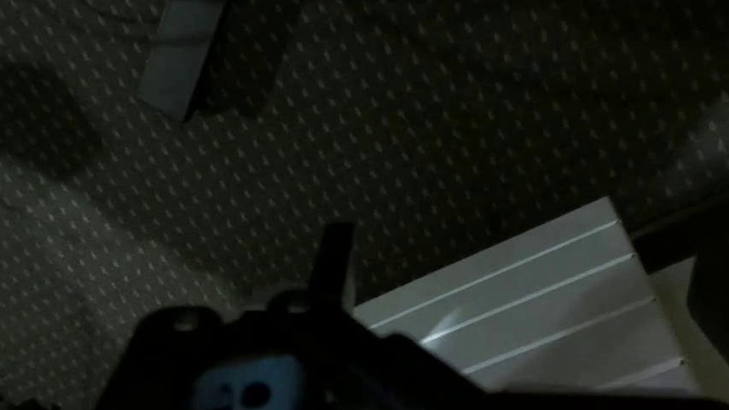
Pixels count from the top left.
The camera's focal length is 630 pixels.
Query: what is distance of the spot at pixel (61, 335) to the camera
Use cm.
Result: 109.8 cm
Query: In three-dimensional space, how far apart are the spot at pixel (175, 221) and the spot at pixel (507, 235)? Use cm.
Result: 49.8 cm
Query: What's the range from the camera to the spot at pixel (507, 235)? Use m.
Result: 0.866 m
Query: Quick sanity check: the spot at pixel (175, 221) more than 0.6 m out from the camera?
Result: Yes
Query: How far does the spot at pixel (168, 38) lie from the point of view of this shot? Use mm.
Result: 792 mm
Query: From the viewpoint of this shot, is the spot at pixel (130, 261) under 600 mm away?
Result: No
